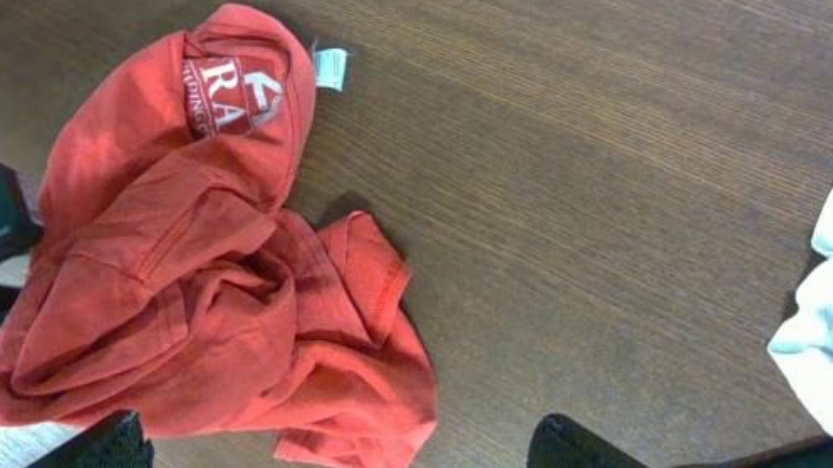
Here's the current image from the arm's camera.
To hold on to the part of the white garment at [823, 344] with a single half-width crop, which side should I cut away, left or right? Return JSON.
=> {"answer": "left"}
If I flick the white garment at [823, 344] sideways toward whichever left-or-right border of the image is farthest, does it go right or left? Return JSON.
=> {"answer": "left"}
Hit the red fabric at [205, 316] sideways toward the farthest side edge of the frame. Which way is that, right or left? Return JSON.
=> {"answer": "right"}
